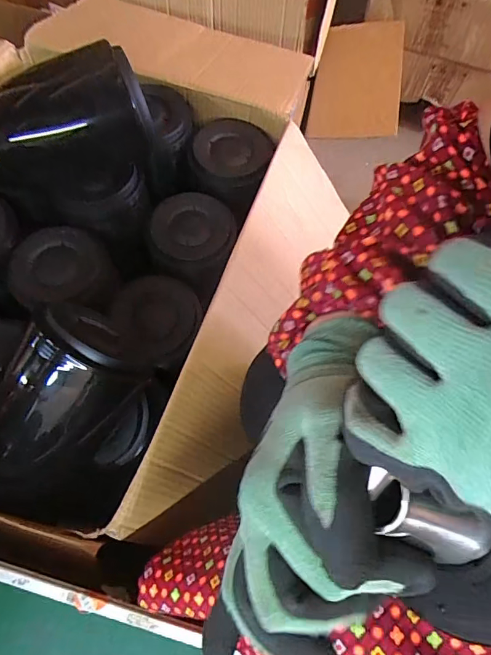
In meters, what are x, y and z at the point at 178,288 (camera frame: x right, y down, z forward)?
(-0.090, -0.052, 0.568)

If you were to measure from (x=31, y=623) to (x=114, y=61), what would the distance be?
1.757ft

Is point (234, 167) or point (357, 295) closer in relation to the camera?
point (357, 295)

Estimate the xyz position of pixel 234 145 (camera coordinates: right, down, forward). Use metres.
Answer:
(-0.016, -0.264, 0.619)

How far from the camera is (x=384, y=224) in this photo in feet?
0.90

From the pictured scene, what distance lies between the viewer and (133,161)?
55.7 centimetres

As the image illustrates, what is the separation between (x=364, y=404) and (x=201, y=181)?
1.671 ft

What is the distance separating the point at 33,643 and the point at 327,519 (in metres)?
0.32

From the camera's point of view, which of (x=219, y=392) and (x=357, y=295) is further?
(x=219, y=392)

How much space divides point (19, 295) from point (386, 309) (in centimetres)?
48.9

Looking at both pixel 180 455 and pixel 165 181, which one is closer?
pixel 180 455

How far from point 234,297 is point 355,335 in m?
0.31

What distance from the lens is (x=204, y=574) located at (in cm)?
30.4

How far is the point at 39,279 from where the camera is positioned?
0.52 metres

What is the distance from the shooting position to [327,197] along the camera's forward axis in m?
0.69

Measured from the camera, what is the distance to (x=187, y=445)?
46.7cm

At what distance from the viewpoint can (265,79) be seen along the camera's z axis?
0.84 meters

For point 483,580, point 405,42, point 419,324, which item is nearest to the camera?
point 419,324

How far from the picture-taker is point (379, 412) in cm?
15.8

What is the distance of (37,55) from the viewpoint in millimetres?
654

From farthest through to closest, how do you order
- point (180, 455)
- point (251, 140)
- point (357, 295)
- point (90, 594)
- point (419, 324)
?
point (251, 140), point (180, 455), point (90, 594), point (357, 295), point (419, 324)

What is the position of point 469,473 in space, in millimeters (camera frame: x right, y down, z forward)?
(71, 46, 134)

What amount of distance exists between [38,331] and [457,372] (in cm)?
34.1
